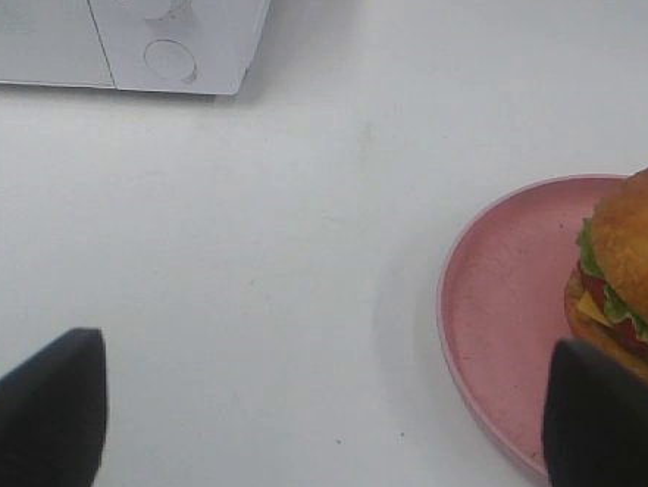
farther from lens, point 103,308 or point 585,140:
point 585,140
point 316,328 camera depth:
0.422m
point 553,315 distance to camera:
0.412m
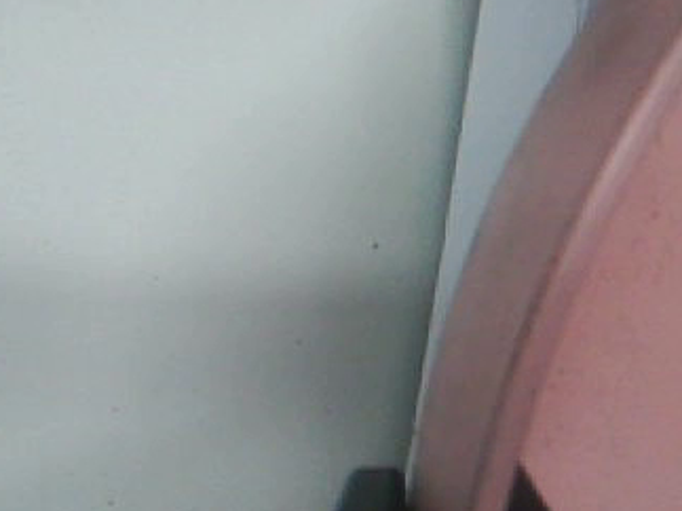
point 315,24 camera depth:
0.212m
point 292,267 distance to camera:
0.217m
